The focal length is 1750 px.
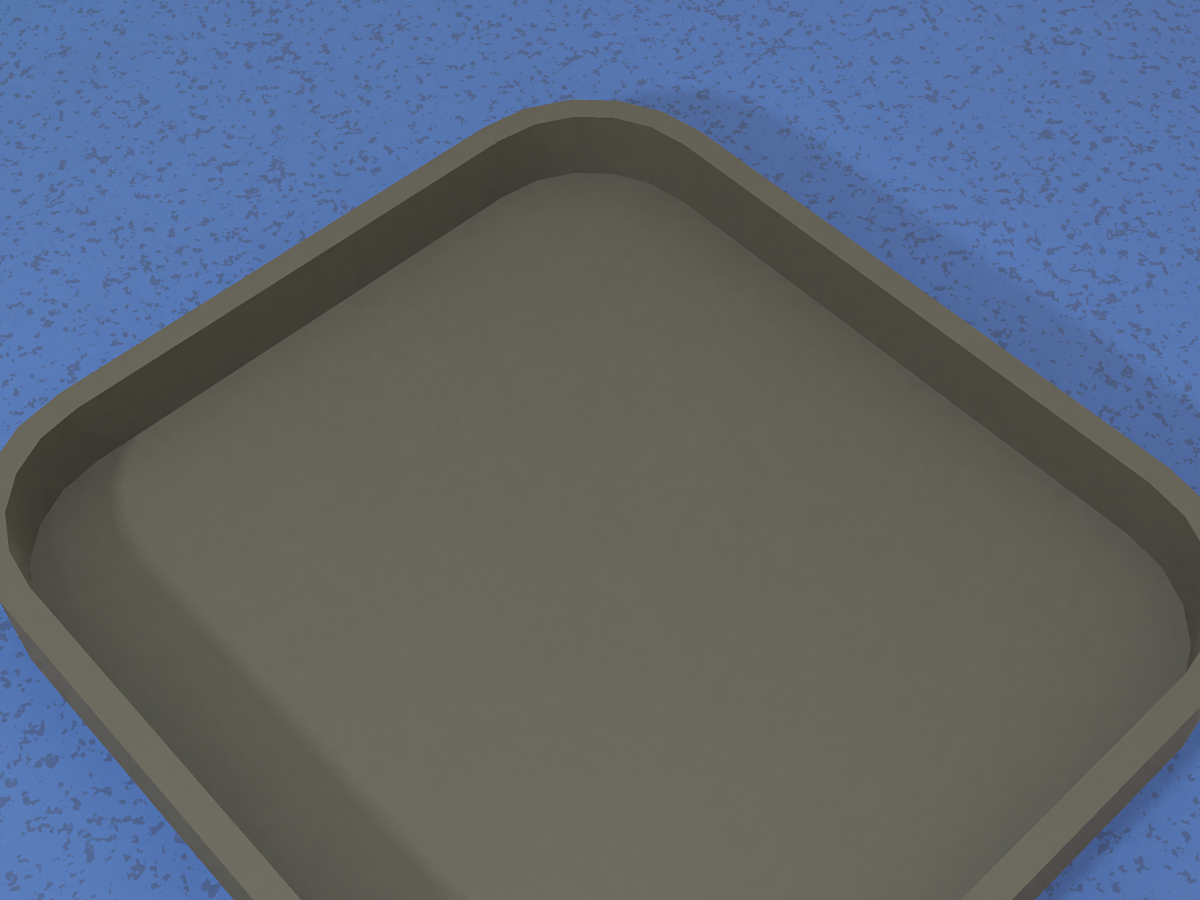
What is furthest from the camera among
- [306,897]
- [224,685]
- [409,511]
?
[409,511]

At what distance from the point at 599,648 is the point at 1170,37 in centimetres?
20.7

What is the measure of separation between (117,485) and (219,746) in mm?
59

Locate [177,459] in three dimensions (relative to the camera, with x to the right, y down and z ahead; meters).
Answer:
(-0.079, 0.002, 0.325)

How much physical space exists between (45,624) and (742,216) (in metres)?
0.15

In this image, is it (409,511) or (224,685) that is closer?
(224,685)

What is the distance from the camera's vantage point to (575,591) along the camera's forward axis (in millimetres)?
308

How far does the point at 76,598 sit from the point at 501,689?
0.254ft

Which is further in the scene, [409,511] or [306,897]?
[409,511]

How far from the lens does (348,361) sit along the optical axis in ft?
1.11

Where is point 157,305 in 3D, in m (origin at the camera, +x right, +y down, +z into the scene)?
(-0.089, -0.029, 0.352)

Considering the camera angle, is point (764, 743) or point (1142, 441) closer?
point (764, 743)

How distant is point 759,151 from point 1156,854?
0.17 meters

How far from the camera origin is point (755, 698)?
295mm

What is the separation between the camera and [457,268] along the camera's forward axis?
35.3 centimetres

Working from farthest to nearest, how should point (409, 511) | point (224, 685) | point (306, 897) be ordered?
point (409, 511)
point (224, 685)
point (306, 897)

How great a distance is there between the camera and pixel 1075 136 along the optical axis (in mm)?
380

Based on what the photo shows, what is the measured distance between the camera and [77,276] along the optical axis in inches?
14.04

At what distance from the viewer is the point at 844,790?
28.5 cm

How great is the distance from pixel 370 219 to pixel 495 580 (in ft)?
0.26

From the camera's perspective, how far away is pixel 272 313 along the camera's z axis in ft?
1.10

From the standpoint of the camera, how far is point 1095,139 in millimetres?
379

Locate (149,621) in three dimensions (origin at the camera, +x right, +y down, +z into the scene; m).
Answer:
(-0.078, 0.030, 0.305)
